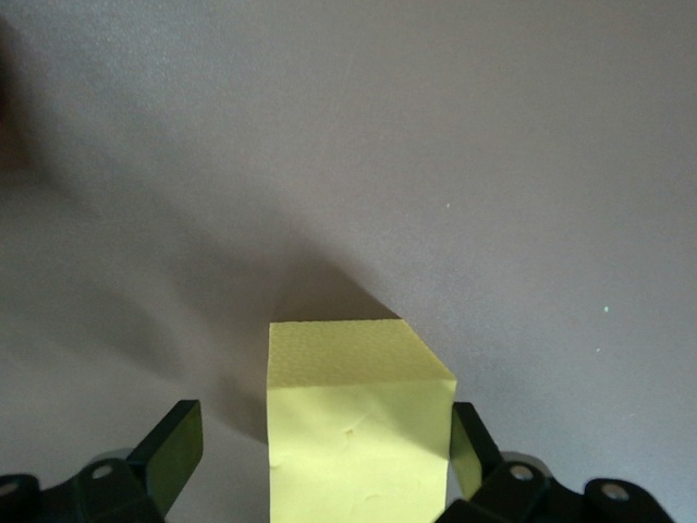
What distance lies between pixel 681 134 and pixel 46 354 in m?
0.30

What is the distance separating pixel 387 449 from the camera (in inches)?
5.31

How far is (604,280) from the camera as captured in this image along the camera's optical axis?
0.21 m

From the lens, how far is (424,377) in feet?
0.45

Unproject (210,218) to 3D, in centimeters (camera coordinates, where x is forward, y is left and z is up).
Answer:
(17.0, 5.7, 1.9)

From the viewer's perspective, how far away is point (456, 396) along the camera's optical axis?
206mm

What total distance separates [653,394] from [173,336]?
0.25 meters

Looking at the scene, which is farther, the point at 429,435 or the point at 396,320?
the point at 396,320

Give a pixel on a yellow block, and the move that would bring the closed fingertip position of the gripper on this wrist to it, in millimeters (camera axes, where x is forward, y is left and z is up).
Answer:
(359, 436), offset (-32, -13, 9)

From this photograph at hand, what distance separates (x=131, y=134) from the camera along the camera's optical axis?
15.9 cm

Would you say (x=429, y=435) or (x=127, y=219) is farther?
(x=127, y=219)

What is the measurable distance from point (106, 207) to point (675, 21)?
0.25 metres

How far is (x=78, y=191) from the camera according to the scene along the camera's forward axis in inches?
6.30

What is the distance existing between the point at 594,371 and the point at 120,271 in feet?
0.75

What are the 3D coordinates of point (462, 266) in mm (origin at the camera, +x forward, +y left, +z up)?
(193, -50, 0)

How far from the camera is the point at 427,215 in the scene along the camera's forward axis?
0.18 m

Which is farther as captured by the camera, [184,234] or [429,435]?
[184,234]

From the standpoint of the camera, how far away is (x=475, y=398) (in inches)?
8.20
